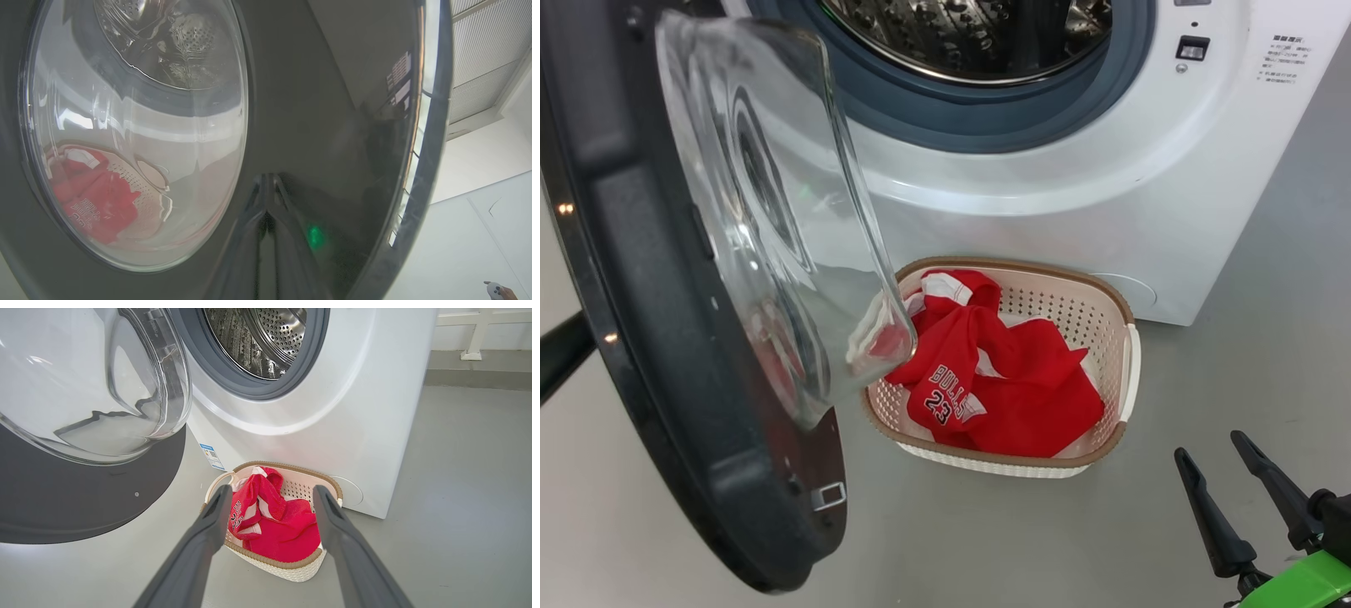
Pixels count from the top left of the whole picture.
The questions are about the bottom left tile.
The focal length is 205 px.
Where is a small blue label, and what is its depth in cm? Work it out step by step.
Location: (212, 456)
Opposite edges: (205, 444), (219, 469)
Apparent size = √((219 - 205)² + (469 - 444)²) = 29 px
Real size ≈ 10.6 cm
Distance = focal length · real size / apparent size = 205 · 10.6 / 29 = 74.9 cm
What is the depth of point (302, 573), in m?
0.370
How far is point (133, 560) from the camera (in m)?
0.587
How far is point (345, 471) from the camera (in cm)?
43.4
